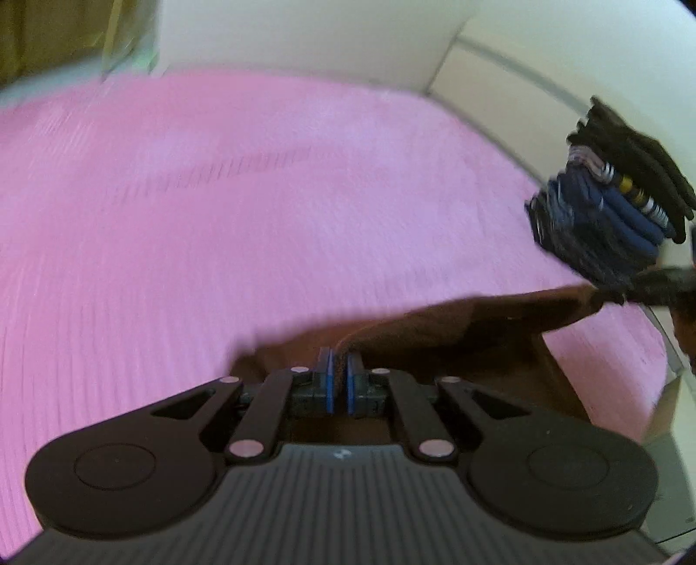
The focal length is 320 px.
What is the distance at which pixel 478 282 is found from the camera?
18.01 inches

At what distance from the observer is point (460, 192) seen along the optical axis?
63.1 centimetres

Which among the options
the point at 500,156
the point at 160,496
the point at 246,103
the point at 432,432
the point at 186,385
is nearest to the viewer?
the point at 160,496

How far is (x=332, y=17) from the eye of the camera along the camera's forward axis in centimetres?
83.1

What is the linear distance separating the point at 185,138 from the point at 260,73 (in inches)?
21.46

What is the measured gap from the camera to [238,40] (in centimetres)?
78.8

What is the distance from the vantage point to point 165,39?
0.668m

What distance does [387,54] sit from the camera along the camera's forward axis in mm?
1027

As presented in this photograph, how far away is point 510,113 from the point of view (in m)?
1.003

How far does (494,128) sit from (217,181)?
1109 millimetres

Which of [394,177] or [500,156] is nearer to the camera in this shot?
[394,177]

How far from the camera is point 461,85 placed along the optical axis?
1.136m

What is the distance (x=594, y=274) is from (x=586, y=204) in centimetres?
16.6

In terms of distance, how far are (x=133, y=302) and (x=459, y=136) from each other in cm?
97.6

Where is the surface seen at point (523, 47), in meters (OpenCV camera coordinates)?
(0.676, -0.896, 0.843)

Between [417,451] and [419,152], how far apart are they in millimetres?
753

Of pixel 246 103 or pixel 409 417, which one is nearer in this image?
pixel 409 417

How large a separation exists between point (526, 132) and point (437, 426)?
49.76 inches

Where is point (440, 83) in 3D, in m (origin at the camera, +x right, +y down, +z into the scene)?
(0.427, -0.901, 1.214)

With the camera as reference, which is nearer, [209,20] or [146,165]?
[146,165]

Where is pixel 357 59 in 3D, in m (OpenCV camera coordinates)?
(0.046, -0.848, 1.012)

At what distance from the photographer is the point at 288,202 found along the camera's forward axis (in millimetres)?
458

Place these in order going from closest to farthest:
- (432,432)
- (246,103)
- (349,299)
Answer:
(432,432), (349,299), (246,103)
